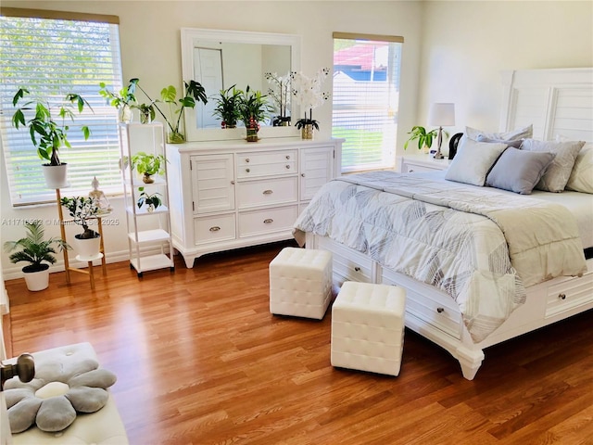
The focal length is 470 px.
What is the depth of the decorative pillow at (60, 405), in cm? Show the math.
Edge pixels: (6, 399), (116, 381)
Real size ≈ 37.9 cm
Size in the image = √((116 − 6)² + (399 − 381)²) = 111 px
Distance = focal length × real size / size in the image = 470 × 37.9 / 111 = 160.5 cm
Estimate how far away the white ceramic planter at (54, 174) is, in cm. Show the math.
Edge pixels: (54, 165), (54, 189)
Real size ≈ 17.6 cm
Size in the image = 189 − 165 = 24 px
Distance = focal length × real size / size in the image = 470 × 17.6 / 24 = 344.7 cm
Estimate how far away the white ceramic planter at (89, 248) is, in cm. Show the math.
Edge pixels: (75, 245), (100, 245)
Real size ≈ 18.8 cm
Size in the image = 100 − 75 = 25 px
Distance = focal length × real size / size in the image = 470 × 18.8 / 25 = 353.4 cm
